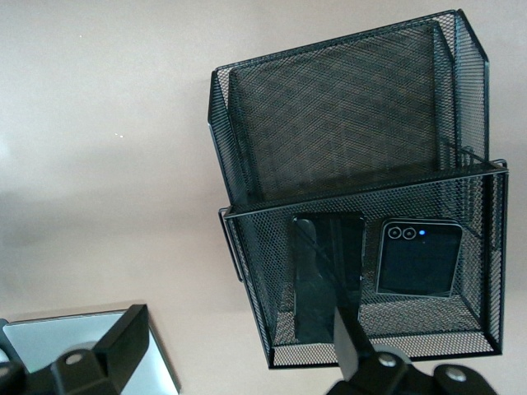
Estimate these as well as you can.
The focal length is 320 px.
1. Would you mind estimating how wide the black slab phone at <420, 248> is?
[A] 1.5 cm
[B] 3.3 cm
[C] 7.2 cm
C
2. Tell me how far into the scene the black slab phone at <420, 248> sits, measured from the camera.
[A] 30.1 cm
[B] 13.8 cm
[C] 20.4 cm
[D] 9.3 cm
A
